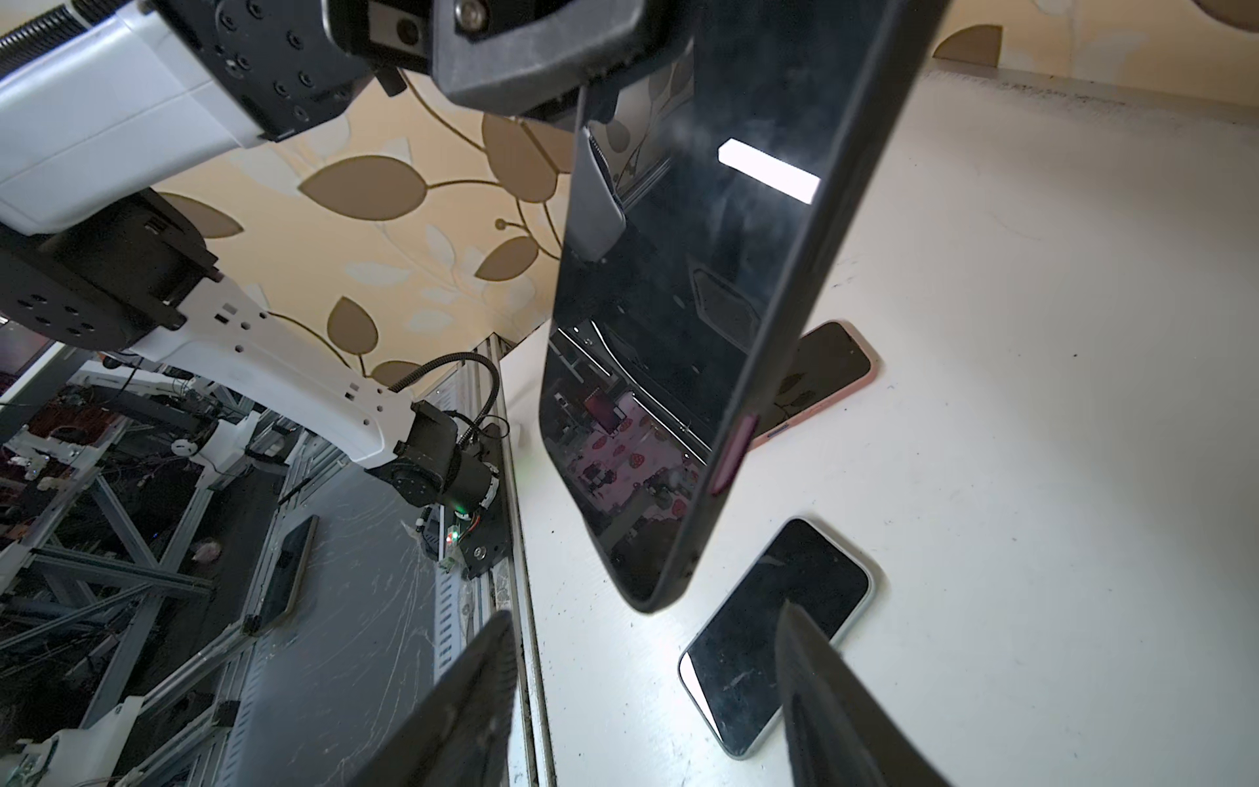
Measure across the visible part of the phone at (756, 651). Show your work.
Physical span ~ 15.0 cm
Opposite edges: (704, 718), (840, 546)
Span in the image = sqrt((840 - 704)**2 + (718 - 546)**2) = 219 px
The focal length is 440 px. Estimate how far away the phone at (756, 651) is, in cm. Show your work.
Depth = focal length * physical span / span in the image = 440 * 15.0 / 219 = 30.1 cm
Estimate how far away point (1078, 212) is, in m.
0.365
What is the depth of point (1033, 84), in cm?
46.5
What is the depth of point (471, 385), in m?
0.727
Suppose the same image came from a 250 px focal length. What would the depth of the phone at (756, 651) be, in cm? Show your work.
Depth = focal length * physical span / span in the image = 250 * 15.0 / 219 = 17.1 cm
